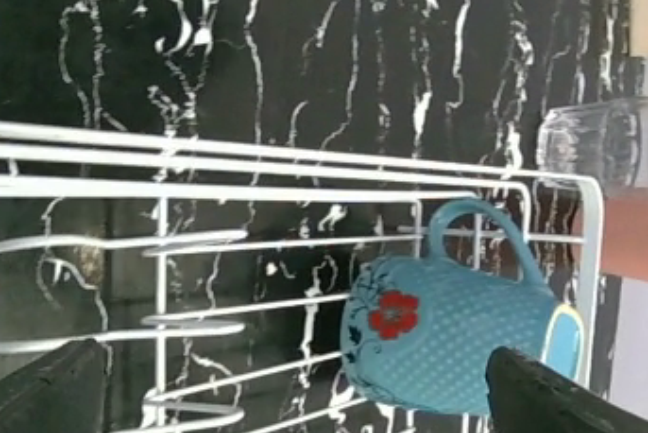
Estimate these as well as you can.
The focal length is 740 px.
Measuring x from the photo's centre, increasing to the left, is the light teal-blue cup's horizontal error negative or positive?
Negative.
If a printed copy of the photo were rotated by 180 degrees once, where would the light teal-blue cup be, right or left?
Left.
